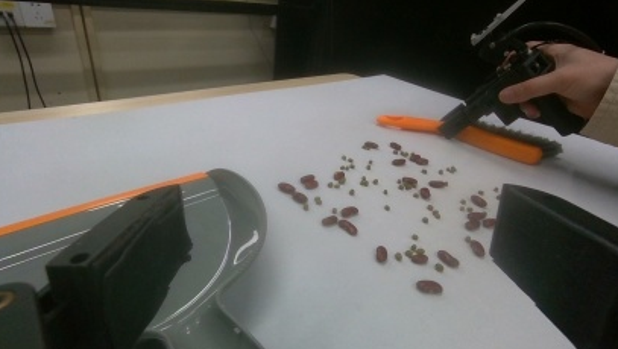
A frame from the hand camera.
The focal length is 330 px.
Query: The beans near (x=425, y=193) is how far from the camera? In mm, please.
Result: 309 mm
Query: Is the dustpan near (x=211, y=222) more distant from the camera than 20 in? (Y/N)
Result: N
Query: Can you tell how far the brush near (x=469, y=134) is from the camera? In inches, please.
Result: 17.4 in
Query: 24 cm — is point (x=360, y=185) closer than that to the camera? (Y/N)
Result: N
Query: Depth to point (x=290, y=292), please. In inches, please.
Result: 7.7 in
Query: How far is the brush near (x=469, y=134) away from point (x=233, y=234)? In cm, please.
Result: 35.7 cm
